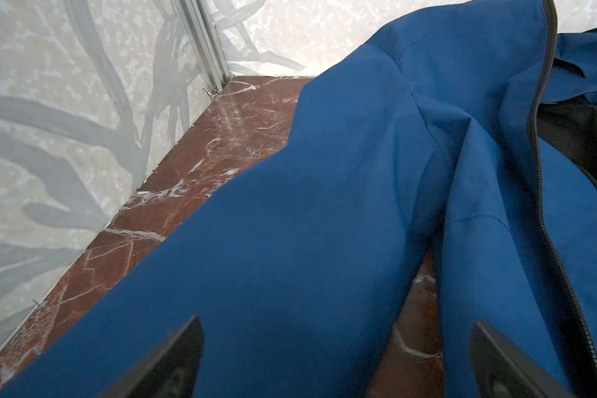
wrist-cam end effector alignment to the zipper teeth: 129 mm right, then 20 mm up
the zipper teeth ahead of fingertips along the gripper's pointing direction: 97 mm
